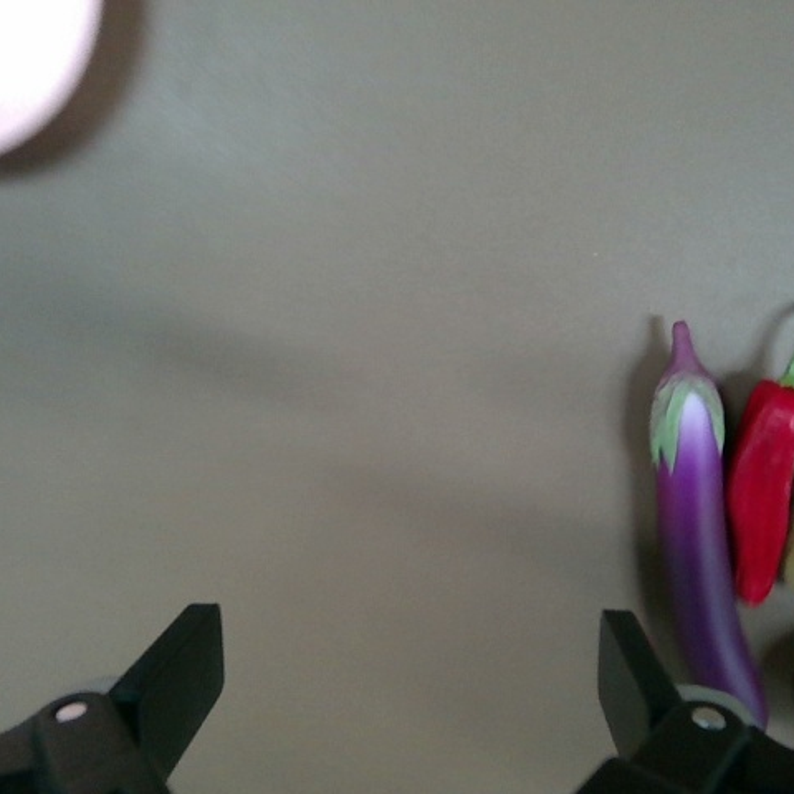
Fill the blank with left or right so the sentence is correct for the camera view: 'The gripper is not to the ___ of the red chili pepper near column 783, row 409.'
Right
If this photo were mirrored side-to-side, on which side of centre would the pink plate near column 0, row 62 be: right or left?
Right
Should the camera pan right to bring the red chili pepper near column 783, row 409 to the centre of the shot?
Yes
